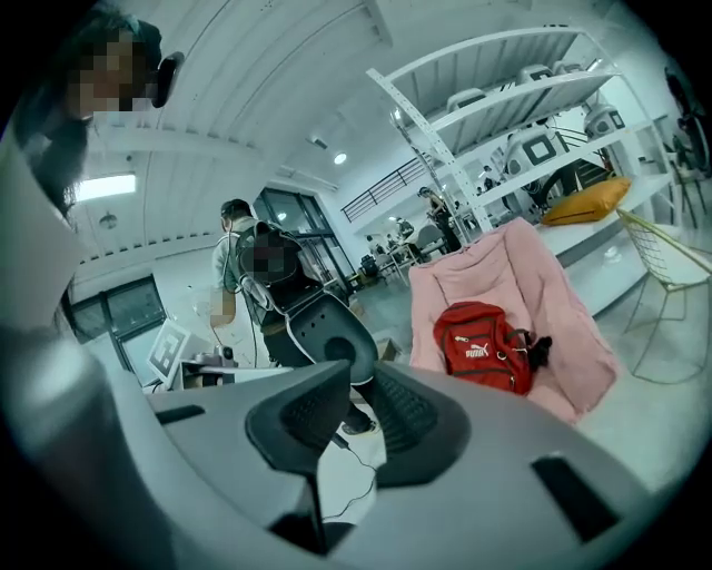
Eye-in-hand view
Prompt: how far away is the spot at column 326, row 224 from the backpack at column 481, row 347
Response: The distance is about 6.78 metres.

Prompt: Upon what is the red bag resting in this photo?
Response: The red bag is resting on a soft pink seat.

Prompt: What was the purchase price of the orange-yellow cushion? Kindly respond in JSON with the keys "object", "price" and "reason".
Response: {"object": "orange-yellow cushion", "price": null, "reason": "The purchase price cannot be determined from the photo."}

Prompt: Under 0.2 metres from the camera, the backpack at column 481, row 347? Answer yes or no.
Response: no

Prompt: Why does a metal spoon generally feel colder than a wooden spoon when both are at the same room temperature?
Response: Metal conducts heat away from the hand more rapidly than wood does, so it feels colder.

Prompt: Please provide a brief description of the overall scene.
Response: The photo shows a bright, spacious indoor area with a white ceiling, seen through a wide-angle lens with dark gripper jaws in the foreground. A person wearing equipment on their back stands near the centre, and other people are visible in the background. To the right are a pink seat holding a red bag, a tall white shelving unit and a chair with a thin metal frame.

